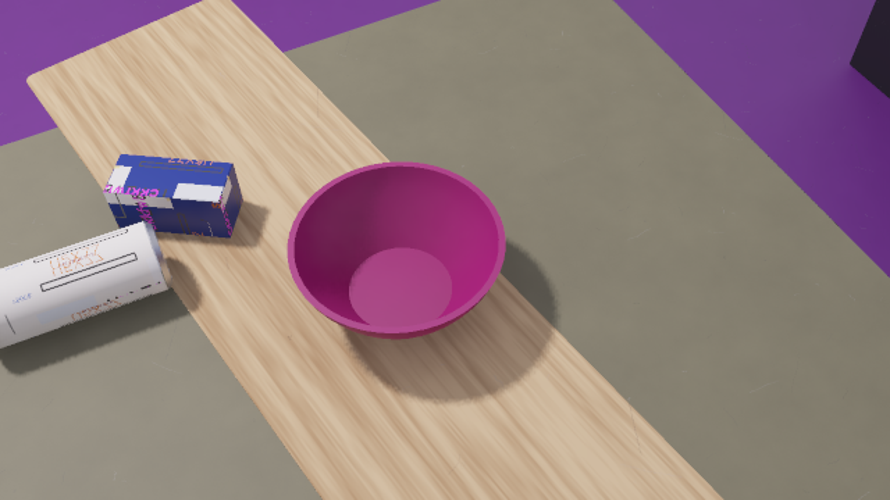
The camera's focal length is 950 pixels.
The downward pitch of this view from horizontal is 52 deg.
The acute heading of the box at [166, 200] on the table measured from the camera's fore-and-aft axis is 82 deg.
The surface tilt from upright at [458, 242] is 34 deg.
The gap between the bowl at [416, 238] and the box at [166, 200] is 3 in.
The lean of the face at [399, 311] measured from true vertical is 90 deg.
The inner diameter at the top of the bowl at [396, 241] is 6 in.
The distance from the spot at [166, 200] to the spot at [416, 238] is 8 in.
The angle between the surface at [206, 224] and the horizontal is 90 deg.
